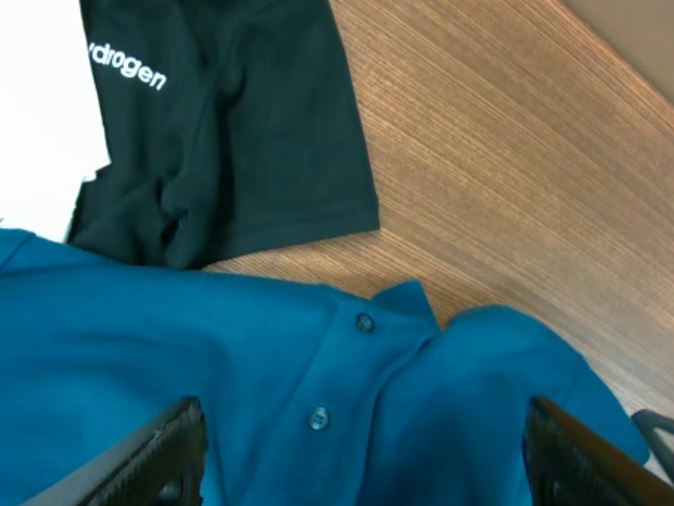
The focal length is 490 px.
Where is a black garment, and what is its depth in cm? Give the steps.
Location: (237, 175)
Edge pixels: (105, 123), (360, 123)
Size in the image = 360 - 105 = 255 px
Actual size ≈ 15.3 cm
Depth = focal length × actual size / size in the image = 490 × 15.3 / 255 = 29.4 cm
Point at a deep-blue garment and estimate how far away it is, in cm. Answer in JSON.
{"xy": [55, 342], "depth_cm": 23.0}
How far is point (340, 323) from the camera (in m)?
0.279
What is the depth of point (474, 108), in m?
0.362
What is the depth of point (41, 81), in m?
0.256
